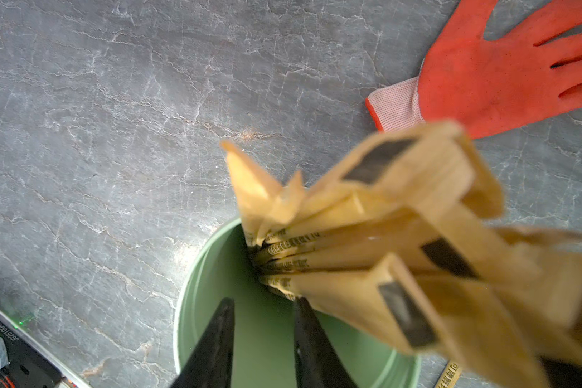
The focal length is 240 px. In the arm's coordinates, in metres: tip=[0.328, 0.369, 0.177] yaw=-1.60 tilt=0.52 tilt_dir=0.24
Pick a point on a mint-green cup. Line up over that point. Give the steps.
Mint-green cup: pixel (384, 371)
Where the gripper would land: (284, 233)
Offset right in the image ~ 0.055 m
Offset up in the image ~ -0.034 m
Image right, in the arm's axes = (cos(yaw), sin(yaw)) = (cos(-1.60), sin(-1.60)) = (-0.029, -1.000)
Image up, in the arm's axes = (-sin(yaw), cos(yaw)) = (1.000, -0.029)
Move = offset right * image right + offset up * image up = 0.055 * (-0.029, -1.000) + (-0.034) * (1.000, -0.029) = (-0.036, -0.054) m
New position = tip + move = (0.328, 0.369) + (-0.036, -0.054) = (0.292, 0.315) m
Length of the move = sqrt((-0.036)**2 + (-0.054)**2) = 0.065 m
Lined up before the move (within 0.02 m)? 0.065 >= 0.02, so no
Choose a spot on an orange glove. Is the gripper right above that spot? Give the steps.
Orange glove: pixel (499, 85)
Where the gripper would land: (284, 233)
Offset right in the image ~ 0.193 m
Offset up in the image ~ 0.134 m
Image right, in the arm's axes = (cos(yaw), sin(yaw)) = (cos(-1.60), sin(-1.60)) = (-0.029, -1.000)
Image up, in the arm's axes = (-sin(yaw), cos(yaw)) = (1.000, -0.029)
Move = offset right * image right + offset up * image up = 0.193 * (-0.029, -1.000) + 0.134 * (1.000, -0.029) = (0.128, -0.197) m
New position = tip + move = (0.328, 0.369) + (0.128, -0.197) = (0.456, 0.172) m
Length of the move = sqrt(0.128**2 + (-0.197)**2) = 0.235 m
Lined up (within 0.02 m)? 0.235 >= 0.02, so no
